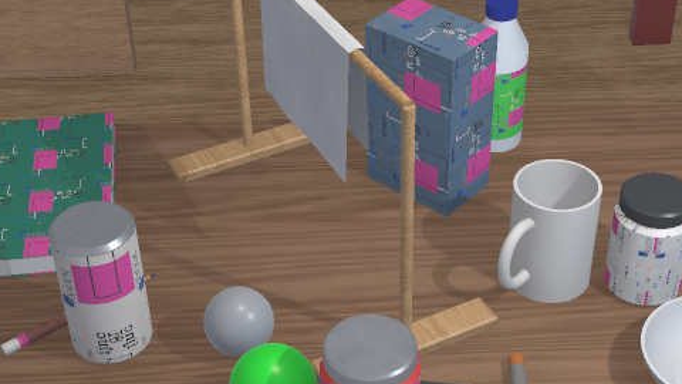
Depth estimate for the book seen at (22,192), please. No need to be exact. 115cm
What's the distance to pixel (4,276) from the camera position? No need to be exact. 109cm
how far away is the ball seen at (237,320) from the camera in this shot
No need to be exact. 97cm
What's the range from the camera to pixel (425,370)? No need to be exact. 99cm
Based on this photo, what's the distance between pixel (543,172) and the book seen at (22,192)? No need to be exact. 48cm
